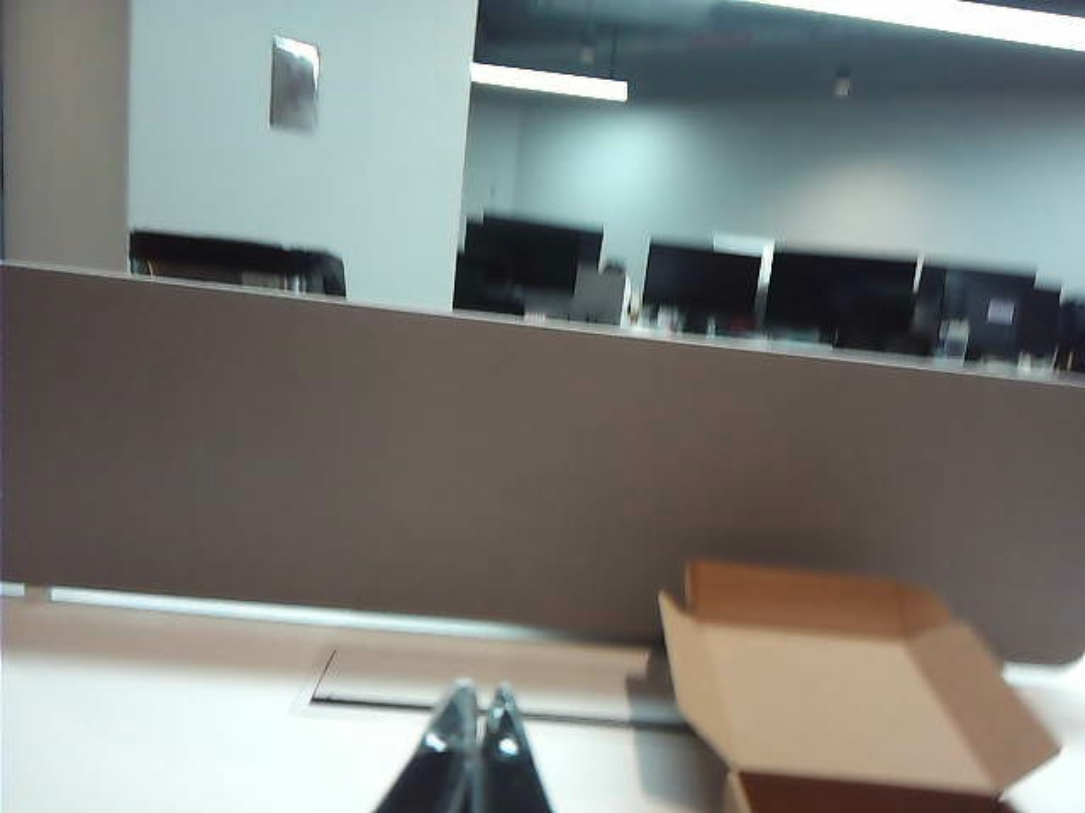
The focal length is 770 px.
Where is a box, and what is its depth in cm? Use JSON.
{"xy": [848, 686], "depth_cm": 65.5}
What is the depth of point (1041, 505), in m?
0.784
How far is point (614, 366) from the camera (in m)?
0.745
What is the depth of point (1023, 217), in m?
4.833
